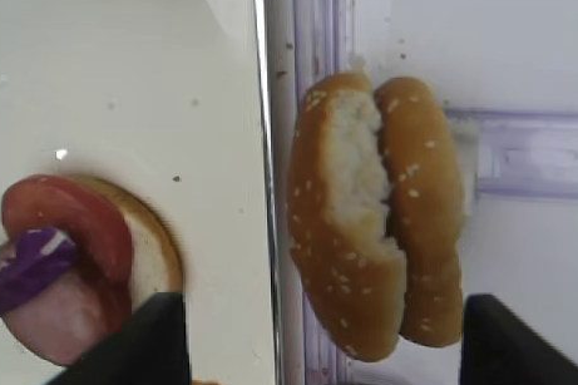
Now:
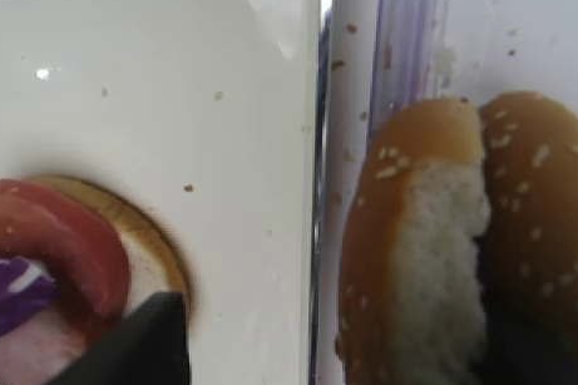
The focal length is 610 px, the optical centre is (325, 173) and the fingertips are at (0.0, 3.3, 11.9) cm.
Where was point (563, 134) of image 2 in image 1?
[407, 92]
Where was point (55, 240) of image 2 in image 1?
[75, 218]
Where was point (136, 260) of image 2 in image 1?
[137, 235]
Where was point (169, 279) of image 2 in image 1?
[164, 251]
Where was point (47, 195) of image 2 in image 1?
[68, 184]
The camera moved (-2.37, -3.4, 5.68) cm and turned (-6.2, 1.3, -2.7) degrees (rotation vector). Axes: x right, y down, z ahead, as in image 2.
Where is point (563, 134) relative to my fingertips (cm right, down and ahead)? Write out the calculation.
Match in image 1: (407, 92)
Lens distortion: small
Corrected for the turn = (407, 92) rotated by (6.2, -1.3, 2.7) degrees = (400, 28)
Shift in x = 400 - 563 = -163 px
Pixels from centre = 400 - 325 = 75 px
Depth = (focal length * move right - pixels from centre * move ahead) / shift = (610 * (-2.37) - 75 * 5.68) / (-163) = (-1445.7 - 426) / (-163) = -1871.7 / (-163) = 11.5 cm
Right of the camera = (x - centre x) * depth / focal length = (563 - 325) * 11.5 / 610 = 4.5 cm
Down from the camera = (y - centre y) * depth / focal length = (134 - 173) * 11.5 / 610 = -0.7 cm
Offset = (right, down, depth) - fingertips = (4.5, -0.7, 11.5) - (0.0, 3.3, 11.9) = (4.5, -4.0, -0.4) cm
Would the fingertips close on that exact spot? no
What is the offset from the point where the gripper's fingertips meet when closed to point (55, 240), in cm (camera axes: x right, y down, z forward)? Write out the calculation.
Match in image 1: (75, 218)
Lens distortion: small
Corrected for the turn = (75, 218) rotated by (6.2, -1.3, 2.7) degrees = (59, 140)
Shift in y = 140 - 240 = -100 px
Pixels from centre = 140 - 173 = -33 px
Depth = (focal length * move down - pixels from centre * move ahead) / shift = (610 * (-3.4) - (-33) * 5.68) / (-100) = (-2074 - (-187.44)) / (-100) = -1886.56 / (-100) = 18.9 cm
Right of the camera = (x - centre x) * depth / focal length = (55 - 325) * 18.9 / 610 = -8.4 cm
Down from the camera = (y - centre y) * depth / focal length = (240 - 173) * 18.9 / 610 = 2.1 cm
Offset = (right, down, depth) - fingertips = (-8.4, 2.1, 18.9) - (0.0, 3.3, 11.9) = (-8.4, -1.2, 7.0) cm
Would the fingertips close on that exact spot? no
